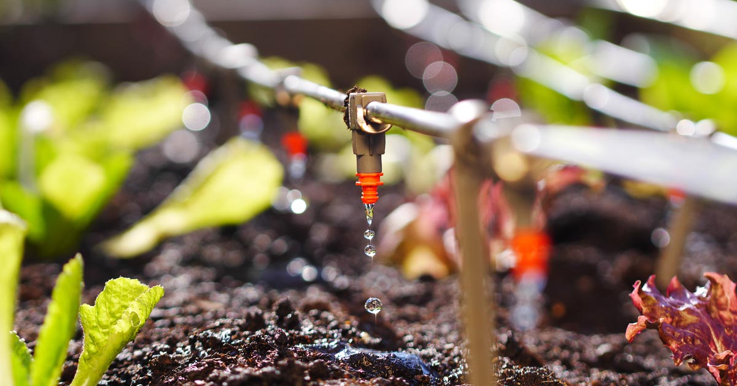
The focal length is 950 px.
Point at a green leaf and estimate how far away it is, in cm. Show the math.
Location: (209, 196)
Edges: (110, 254), (276, 159)
Span in pixels = √((276 − 110)² + (254 − 159)²) = 191 px
Physical span ≈ 9.6 cm
Depth = focal length × physical span ÷ span in pixels = 950 × 9.6 ÷ 191 = 47.7 cm
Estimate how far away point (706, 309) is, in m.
0.313
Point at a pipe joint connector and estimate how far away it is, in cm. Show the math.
Location: (366, 142)
Edges: (363, 92), (371, 203)
Span in pixels = √((371 − 363)² + (203 − 92)²) = 111 px
Physical span ≈ 3.5 cm
Depth = focal length × physical span ÷ span in pixels = 950 × 3.5 ÷ 111 = 30.0 cm
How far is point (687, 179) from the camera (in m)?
0.233
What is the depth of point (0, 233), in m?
0.303
